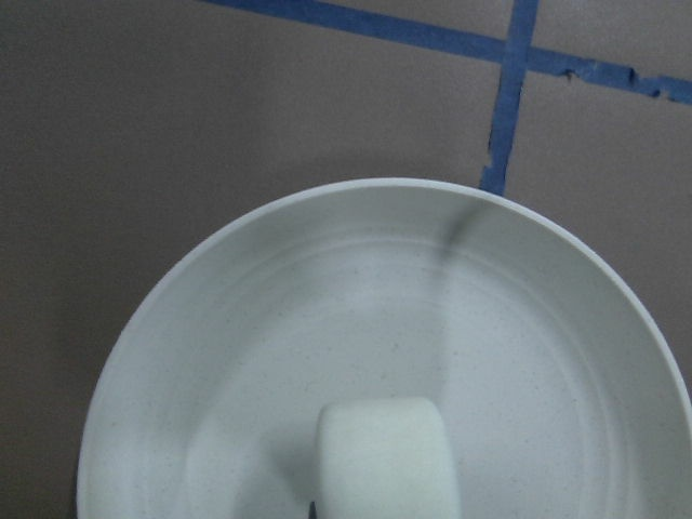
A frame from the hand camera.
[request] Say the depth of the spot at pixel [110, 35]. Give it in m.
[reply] 0.197 meters
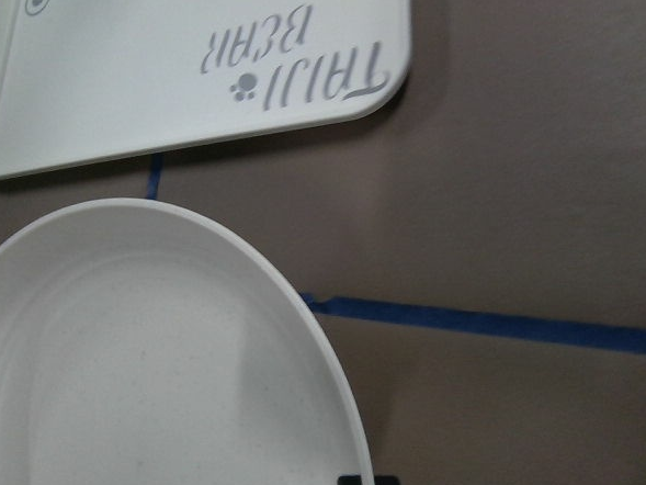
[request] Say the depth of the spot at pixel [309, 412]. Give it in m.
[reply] 0.180 meters
